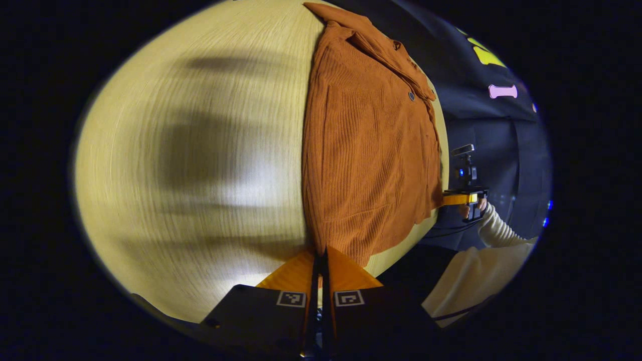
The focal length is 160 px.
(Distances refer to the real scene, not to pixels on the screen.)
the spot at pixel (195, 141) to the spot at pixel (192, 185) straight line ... 3.1cm.
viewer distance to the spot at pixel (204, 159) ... 7.8cm.
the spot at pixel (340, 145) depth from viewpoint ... 13.3cm.
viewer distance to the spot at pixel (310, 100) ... 11.1cm.
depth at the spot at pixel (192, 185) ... 7.5cm.
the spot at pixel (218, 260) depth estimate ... 8.8cm.
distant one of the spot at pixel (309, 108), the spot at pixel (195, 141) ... The spot at pixel (309, 108).
